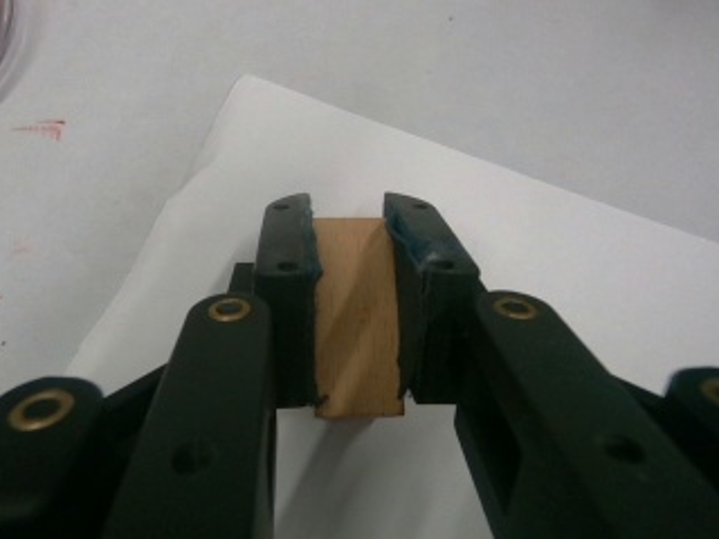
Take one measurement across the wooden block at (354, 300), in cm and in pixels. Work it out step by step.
Real span ≈ 3.7 cm
Edges: (350, 221), (361, 416)
Span in pixels = √((361 − 350)² + (416 − 221)²) = 195 px
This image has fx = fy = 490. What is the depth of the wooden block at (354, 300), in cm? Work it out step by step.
Distance = focal length × real span ÷ span in pixels = 490 × 3.7 ÷ 195 = 9.3 cm
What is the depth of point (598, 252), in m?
0.115
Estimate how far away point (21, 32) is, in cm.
12.9
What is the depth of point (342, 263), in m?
0.095
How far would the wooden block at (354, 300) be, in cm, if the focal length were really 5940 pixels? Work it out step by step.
Distance = focal length × real span ÷ span in pixels = 5940 × 3.7 ÷ 195 = 112.7 cm
